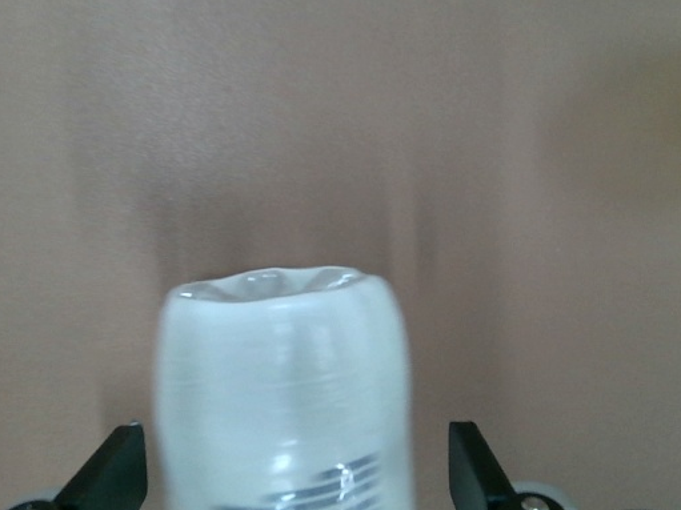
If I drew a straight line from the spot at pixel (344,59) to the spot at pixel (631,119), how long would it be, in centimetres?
Roughly 11.6 centimetres.

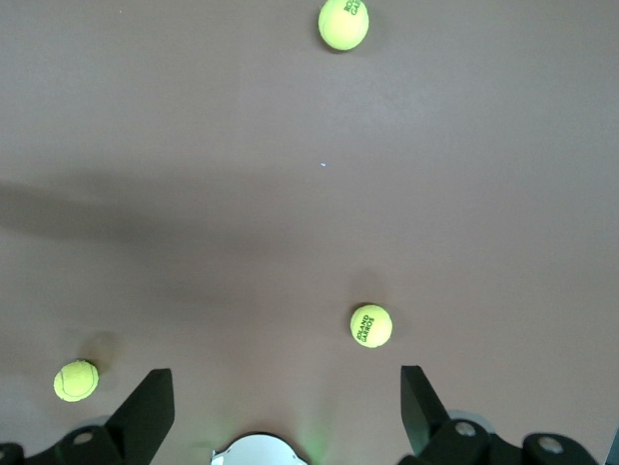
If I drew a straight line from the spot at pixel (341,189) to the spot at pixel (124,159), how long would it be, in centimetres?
Roughly 34.5 centimetres.

